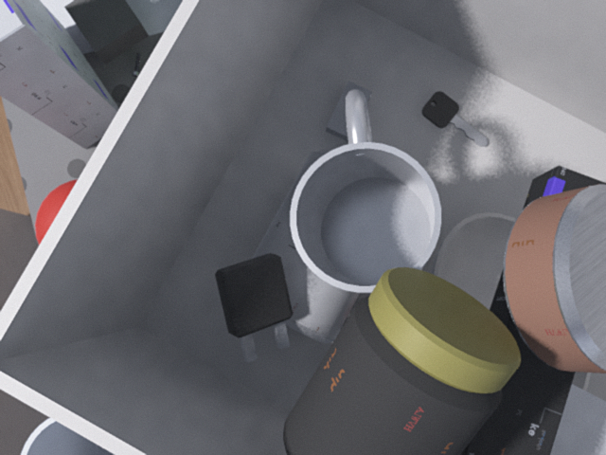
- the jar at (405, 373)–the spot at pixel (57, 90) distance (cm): 26
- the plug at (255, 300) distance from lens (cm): 35
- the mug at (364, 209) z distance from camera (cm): 38
